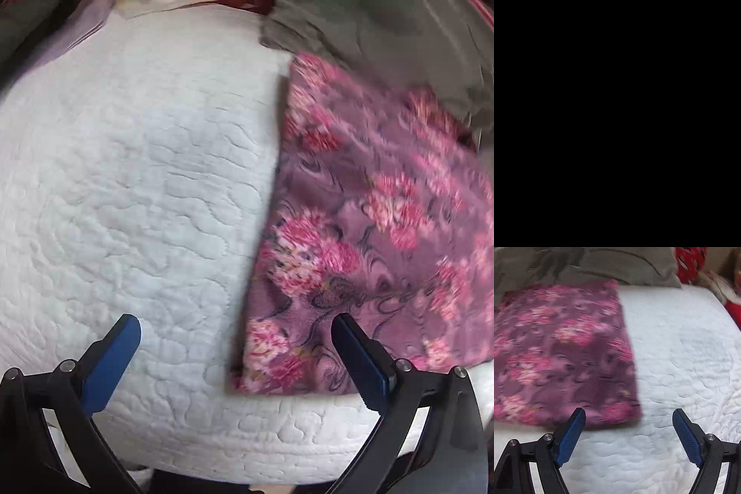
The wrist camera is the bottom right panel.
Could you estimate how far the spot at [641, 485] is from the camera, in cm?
The camera is 10.0 cm from the spot at [641, 485].
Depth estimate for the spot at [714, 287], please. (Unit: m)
The camera is 0.382 m from the spot at [714, 287].
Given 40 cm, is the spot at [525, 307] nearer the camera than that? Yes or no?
yes
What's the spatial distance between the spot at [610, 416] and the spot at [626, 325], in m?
0.138 m
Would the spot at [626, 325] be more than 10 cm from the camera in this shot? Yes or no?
yes
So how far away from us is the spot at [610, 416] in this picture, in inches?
Roughly 5.3 in.
